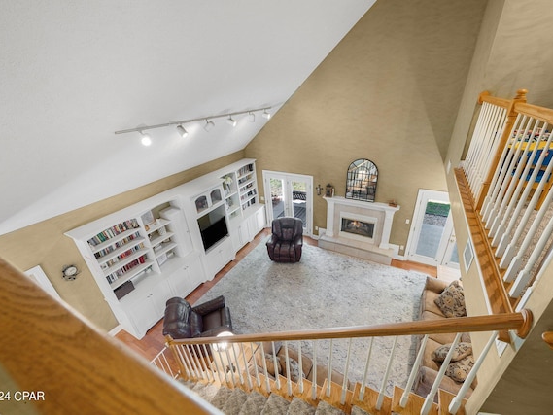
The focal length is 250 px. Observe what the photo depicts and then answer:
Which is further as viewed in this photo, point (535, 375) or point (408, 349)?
point (408, 349)

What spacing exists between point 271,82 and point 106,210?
126 inches

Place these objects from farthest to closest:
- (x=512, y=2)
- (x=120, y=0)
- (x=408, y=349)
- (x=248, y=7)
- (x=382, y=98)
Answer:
(x=382, y=98) → (x=408, y=349) → (x=512, y=2) → (x=248, y=7) → (x=120, y=0)

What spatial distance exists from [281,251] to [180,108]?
379 centimetres

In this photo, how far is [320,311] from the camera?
453 centimetres

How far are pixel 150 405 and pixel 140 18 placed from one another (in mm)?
2030

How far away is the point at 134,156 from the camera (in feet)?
11.1

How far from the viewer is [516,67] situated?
2550 millimetres

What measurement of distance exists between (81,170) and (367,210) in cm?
504

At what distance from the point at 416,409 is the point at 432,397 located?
0.71 ft

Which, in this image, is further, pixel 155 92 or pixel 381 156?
pixel 381 156

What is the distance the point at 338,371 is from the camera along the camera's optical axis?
135 inches

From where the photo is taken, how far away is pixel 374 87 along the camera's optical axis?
14.6 feet

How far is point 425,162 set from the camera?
460 cm

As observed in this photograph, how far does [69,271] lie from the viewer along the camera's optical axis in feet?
12.0

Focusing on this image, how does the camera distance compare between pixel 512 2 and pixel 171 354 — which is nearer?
pixel 512 2

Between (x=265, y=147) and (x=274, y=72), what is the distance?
2.82 m

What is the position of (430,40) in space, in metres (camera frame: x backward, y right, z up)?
(-3.76, 2.37, 2.57)

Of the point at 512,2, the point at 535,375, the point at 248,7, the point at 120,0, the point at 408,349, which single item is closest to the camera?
the point at 535,375

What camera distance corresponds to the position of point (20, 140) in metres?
1.97

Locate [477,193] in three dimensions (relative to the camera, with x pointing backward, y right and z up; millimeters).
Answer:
(-2039, 1696, 115)

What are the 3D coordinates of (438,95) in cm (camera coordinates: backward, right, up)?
(-404, 269, 185)

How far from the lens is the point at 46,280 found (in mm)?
3508
